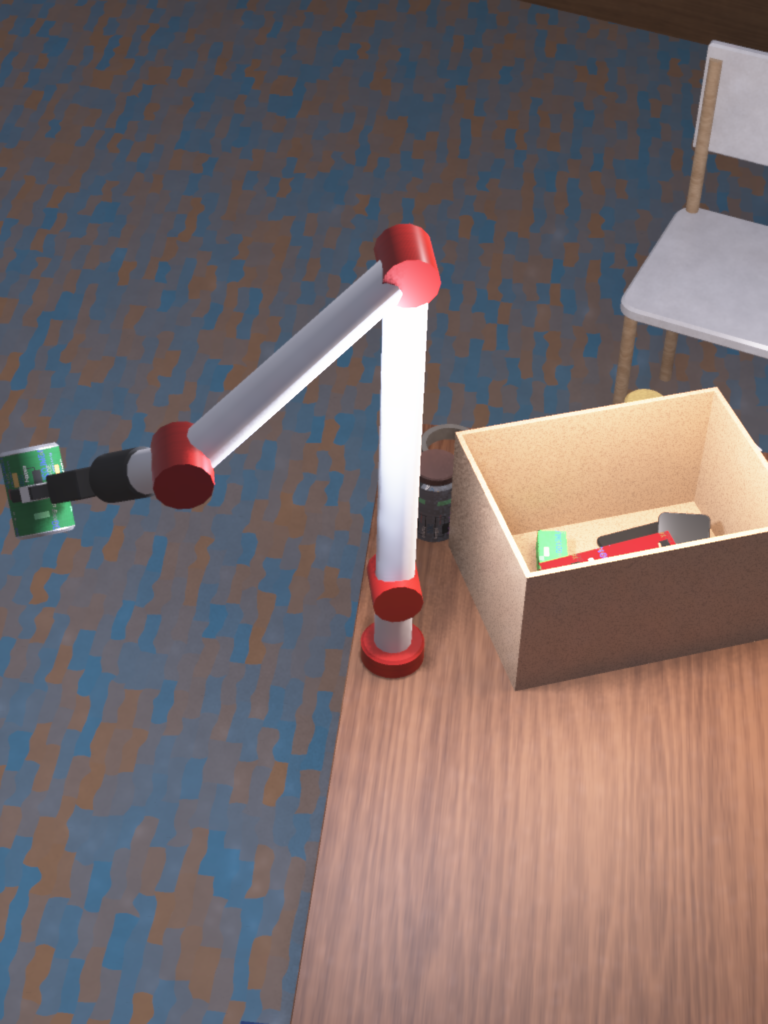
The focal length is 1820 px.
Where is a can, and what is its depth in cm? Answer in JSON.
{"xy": [34, 473], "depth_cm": 221.6}
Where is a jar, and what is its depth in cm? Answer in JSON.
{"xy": [434, 495], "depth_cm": 263.7}
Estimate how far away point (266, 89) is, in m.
5.151
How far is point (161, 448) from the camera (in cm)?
201.2
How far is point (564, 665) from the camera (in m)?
2.488
